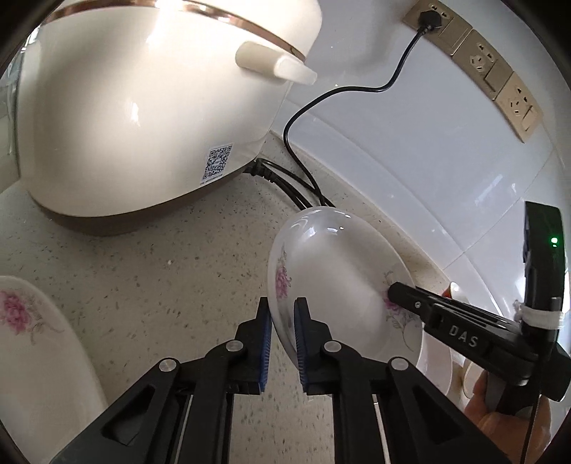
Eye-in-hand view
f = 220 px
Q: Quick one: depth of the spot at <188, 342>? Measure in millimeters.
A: Maybe 116 millimeters.
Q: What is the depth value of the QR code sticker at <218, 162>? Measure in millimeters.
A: Roughly 144 millimeters.
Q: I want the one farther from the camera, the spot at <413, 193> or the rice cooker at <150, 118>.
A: the spot at <413, 193>
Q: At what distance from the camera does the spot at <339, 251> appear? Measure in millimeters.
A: I'd estimate 171 millimeters.
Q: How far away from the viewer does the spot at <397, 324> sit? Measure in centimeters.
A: Looks like 14.9 centimeters.
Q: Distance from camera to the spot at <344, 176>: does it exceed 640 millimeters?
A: No
